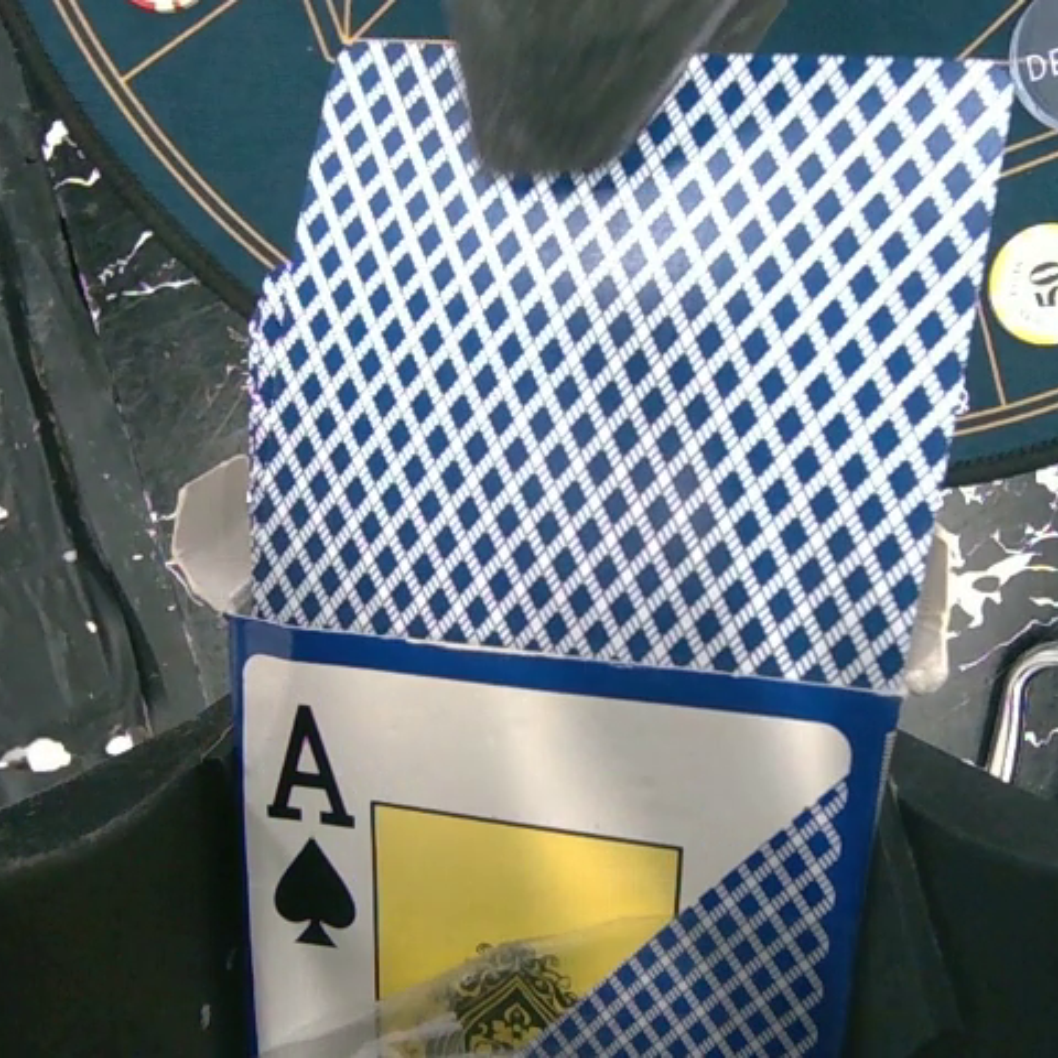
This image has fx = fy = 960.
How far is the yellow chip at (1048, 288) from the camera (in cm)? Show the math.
Physical size ≈ 4.0 cm
Edge pixels: (1048, 223), (1048, 344)
Size in the image = 344 − 223 = 121 px
Distance from the camera = focal length × physical size ÷ size in the image = 960 × 4.0 ÷ 121 = 31.7 cm
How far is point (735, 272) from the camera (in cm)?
8.3
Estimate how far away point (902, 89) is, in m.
0.080
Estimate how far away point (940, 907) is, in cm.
7.5
